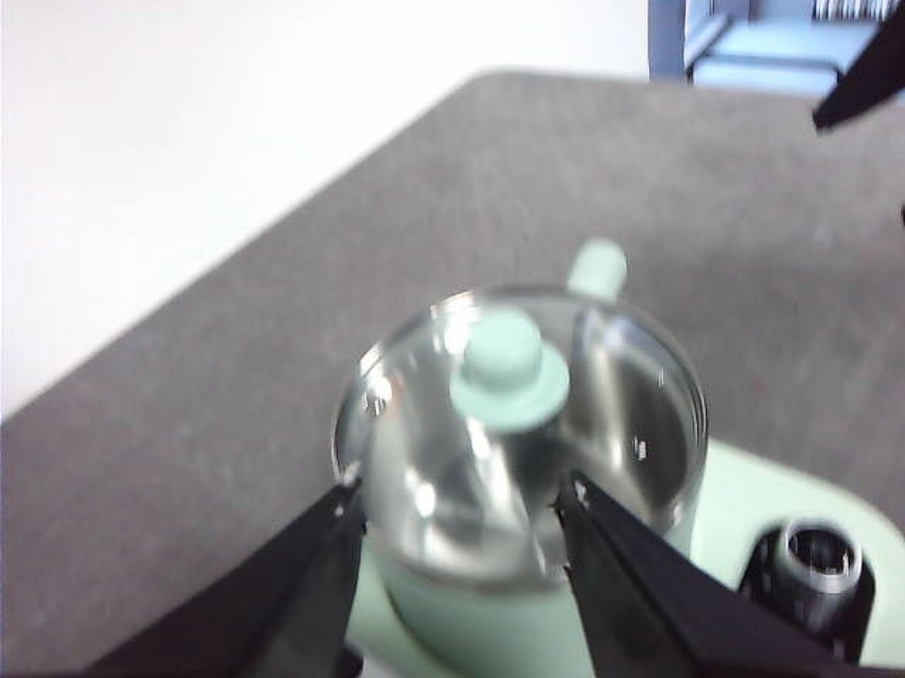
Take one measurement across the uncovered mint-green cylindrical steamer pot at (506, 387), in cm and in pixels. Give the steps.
Actual size ~ 14.6 cm
Edges: (370, 549), (704, 408)
Size in pixels = sqrt((704 - 370)**2 + (549 - 408)**2) = 363 px
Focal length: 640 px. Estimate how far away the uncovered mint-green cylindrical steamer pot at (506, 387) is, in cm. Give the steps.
Distance from the camera = focal length * actual size / size in pixels = 640 * 14.6 / 363 = 25.7 cm
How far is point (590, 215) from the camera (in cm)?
63.3
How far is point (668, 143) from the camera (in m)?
0.71
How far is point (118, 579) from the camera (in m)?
0.41
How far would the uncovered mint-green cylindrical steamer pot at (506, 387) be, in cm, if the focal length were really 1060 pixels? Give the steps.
Distance from the camera = focal length * actual size / size in pixels = 1060 * 14.6 / 363 = 42.6 cm
